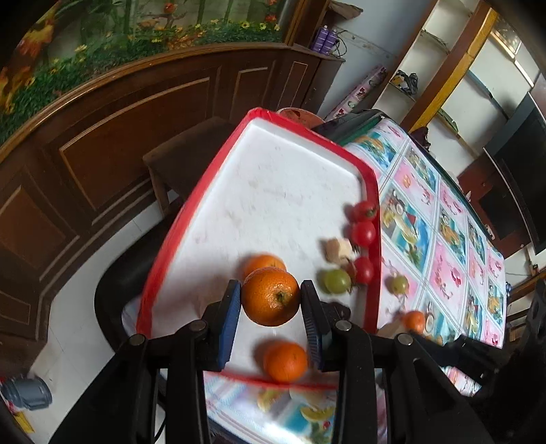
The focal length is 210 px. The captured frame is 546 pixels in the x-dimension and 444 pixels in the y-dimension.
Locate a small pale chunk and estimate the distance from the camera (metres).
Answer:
(337,251), 0.200 metres

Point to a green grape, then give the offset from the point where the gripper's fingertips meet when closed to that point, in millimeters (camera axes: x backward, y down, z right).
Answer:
[337,280], offset (-55, 11, 63)

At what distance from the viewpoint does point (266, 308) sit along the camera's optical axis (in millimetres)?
104

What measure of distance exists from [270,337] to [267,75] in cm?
127.4

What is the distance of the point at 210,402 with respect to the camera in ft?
0.394

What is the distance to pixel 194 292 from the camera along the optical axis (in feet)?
0.525

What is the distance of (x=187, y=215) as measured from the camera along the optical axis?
166mm

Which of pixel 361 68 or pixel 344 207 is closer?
pixel 344 207

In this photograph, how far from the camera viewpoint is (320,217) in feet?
0.777

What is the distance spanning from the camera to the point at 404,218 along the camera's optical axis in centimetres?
30.4

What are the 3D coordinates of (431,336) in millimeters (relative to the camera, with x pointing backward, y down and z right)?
(-212, 154, 236)

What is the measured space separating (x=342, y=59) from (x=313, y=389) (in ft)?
5.749

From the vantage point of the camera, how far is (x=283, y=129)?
10.60 inches

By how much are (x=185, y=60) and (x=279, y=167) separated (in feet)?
2.274

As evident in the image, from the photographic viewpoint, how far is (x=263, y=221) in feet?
0.690

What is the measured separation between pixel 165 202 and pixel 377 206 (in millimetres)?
770

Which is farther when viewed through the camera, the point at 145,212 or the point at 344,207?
the point at 145,212

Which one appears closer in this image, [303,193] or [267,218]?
[267,218]

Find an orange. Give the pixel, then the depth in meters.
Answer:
(271, 296), 0.105 meters

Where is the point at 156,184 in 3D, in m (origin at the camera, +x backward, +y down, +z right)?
(-0.654, -0.164, -0.406)
